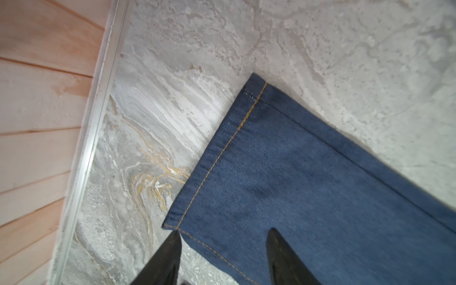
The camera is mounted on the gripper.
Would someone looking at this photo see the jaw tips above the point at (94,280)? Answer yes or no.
Yes.
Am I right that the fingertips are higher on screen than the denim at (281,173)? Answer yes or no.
No.
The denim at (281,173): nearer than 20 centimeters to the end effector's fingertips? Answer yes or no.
Yes.
